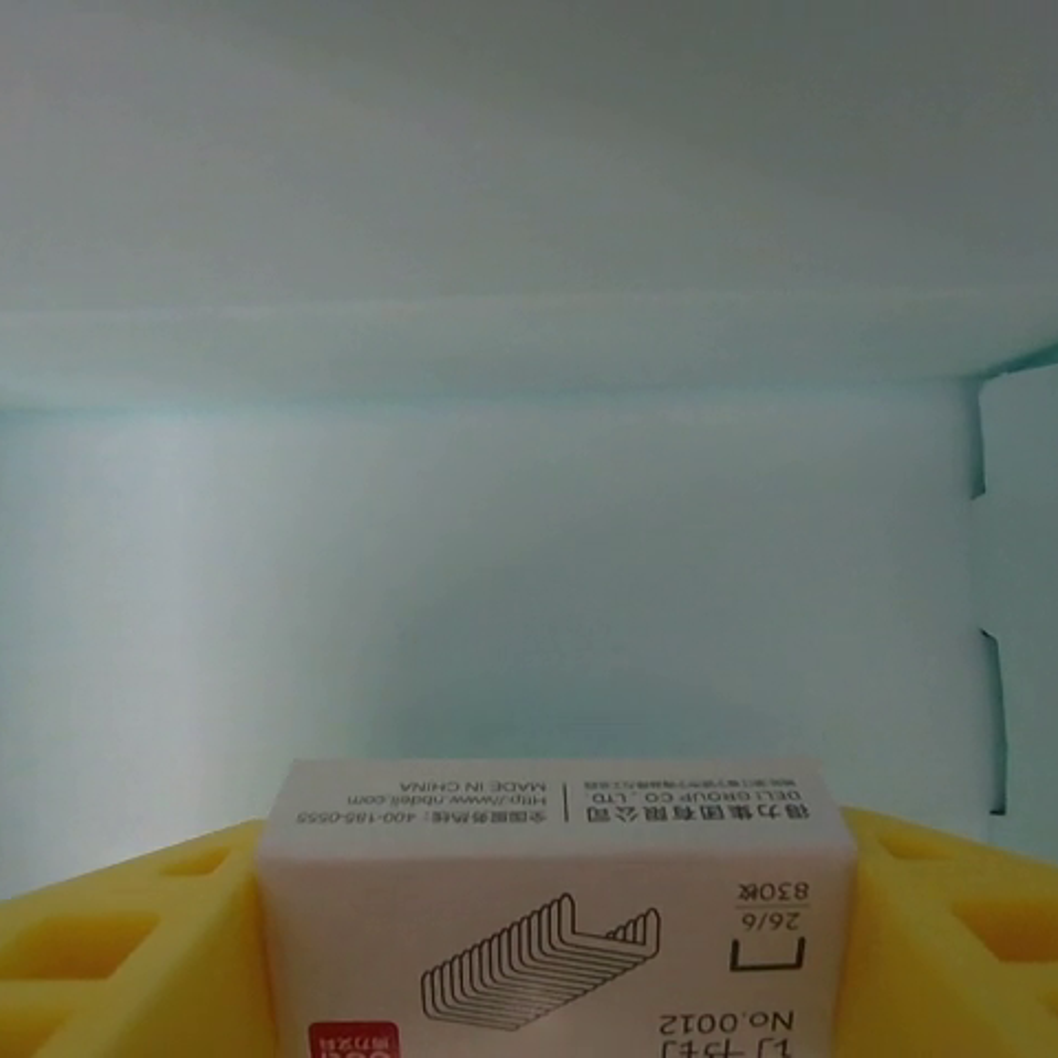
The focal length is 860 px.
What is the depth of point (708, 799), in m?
0.079
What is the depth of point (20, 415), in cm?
11.0
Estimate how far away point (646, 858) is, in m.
0.072
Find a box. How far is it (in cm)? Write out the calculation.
Location: (488, 909)
Opposite edges: (265, 909), (847, 909)
Span in the image = 847 - 265 = 582 px
Real span ~ 5.0 cm
Distance = focal length * real span / span in the image = 860 * 5.0 / 582 = 7.4 cm
